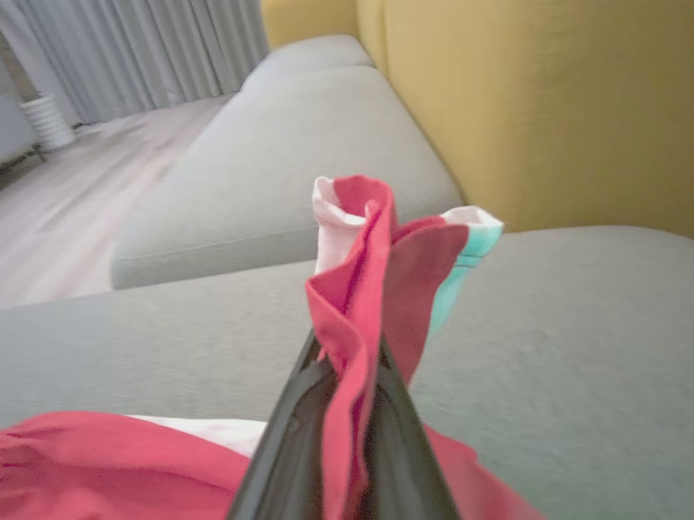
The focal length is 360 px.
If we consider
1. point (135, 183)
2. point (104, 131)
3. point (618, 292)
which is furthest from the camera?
point (104, 131)

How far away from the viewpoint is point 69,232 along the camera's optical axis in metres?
1.48

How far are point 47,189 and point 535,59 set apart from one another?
99.18 inches

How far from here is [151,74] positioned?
321.8 cm

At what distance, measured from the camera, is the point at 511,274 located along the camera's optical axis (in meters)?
0.30

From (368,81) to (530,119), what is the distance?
2.592ft

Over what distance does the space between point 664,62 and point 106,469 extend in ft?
1.76

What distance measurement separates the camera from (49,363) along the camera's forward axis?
11.37 inches

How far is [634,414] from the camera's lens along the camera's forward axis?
18.8 cm

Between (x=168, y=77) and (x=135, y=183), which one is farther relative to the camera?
(x=168, y=77)

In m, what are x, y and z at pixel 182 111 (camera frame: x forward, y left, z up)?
(3.052, 1.377, 1.241)

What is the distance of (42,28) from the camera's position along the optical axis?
9.688 feet

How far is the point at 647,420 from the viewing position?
0.18 m

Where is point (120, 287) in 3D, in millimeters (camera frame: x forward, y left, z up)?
(525, 340, -41)

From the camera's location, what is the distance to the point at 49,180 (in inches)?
85.14

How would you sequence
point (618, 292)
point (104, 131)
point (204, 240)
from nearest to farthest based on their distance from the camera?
point (618, 292), point (204, 240), point (104, 131)

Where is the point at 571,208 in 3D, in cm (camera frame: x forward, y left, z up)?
(43.2, -26.8, 6.1)

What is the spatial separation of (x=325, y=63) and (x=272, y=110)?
2.115ft

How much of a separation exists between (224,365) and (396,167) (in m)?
0.42

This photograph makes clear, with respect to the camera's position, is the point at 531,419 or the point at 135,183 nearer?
the point at 531,419

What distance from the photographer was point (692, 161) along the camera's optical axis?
400 mm

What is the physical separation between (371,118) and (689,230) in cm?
56.3
